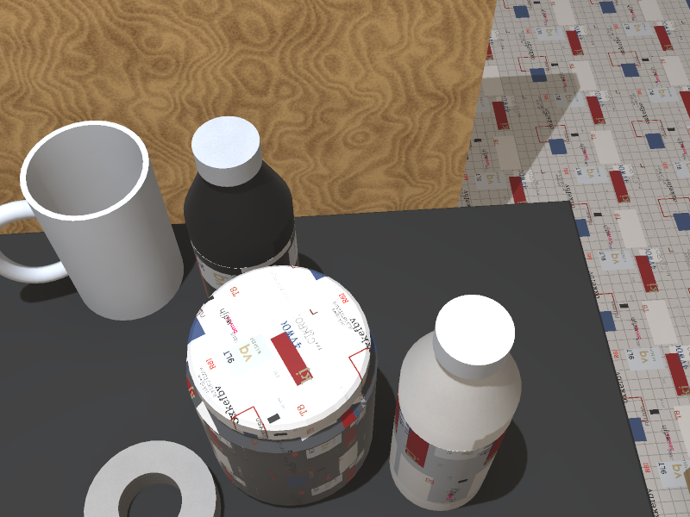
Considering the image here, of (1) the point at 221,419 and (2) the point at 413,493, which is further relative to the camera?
(2) the point at 413,493

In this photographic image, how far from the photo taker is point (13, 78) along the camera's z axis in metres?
0.787

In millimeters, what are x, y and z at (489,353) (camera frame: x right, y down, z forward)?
(54, 35, 303)

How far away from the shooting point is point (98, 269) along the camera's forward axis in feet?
1.441

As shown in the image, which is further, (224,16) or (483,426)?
(224,16)

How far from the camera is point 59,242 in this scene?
1.390ft

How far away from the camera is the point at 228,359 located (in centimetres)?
35.6

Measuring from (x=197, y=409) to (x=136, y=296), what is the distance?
5.00 inches

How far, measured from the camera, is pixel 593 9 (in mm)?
1628

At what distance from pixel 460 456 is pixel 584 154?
1169 millimetres

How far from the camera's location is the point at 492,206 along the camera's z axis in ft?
1.747

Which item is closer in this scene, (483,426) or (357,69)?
(483,426)

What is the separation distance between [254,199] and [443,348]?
0.398ft

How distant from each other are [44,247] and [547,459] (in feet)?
1.083

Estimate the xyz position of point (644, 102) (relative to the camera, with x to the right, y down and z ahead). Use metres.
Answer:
(0.549, -0.287, 1.495)

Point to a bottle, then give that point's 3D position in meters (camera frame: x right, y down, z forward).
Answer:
(454, 403), at (0.044, 0.058, 0.325)

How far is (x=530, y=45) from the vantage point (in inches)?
62.02

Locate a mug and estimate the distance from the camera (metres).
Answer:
(108, 244), 0.422 metres

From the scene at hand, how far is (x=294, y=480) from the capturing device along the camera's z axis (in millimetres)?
388
